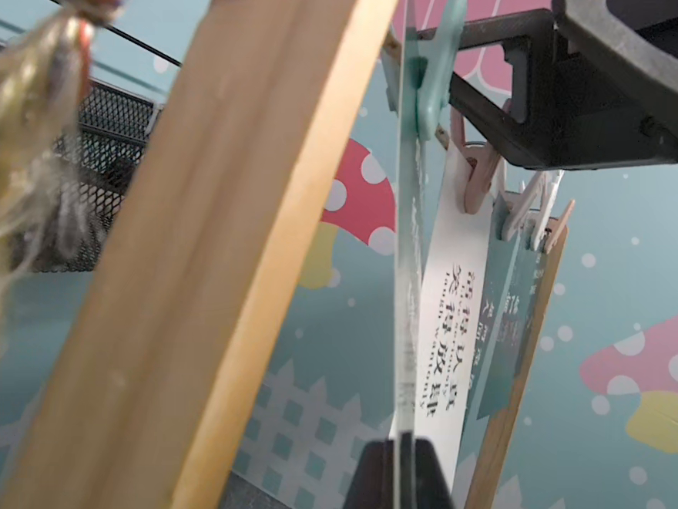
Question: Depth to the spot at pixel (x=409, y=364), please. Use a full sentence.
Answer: Measured from the camera, the spot at pixel (x=409, y=364) is 4.3 in away.

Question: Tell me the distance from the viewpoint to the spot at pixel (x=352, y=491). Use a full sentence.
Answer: Measured from the camera, the spot at pixel (x=352, y=491) is 3.3 in away.

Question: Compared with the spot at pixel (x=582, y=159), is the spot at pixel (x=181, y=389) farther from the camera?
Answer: No.

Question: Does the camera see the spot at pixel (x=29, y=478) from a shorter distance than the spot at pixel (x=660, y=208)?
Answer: Yes.

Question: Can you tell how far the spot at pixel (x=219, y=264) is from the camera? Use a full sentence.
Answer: The camera's distance to the spot at pixel (x=219, y=264) comes out to 2.8 in.

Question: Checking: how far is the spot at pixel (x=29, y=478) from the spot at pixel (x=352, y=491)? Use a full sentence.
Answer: The 3D distance between the spot at pixel (x=29, y=478) and the spot at pixel (x=352, y=491) comes to 1.7 in.

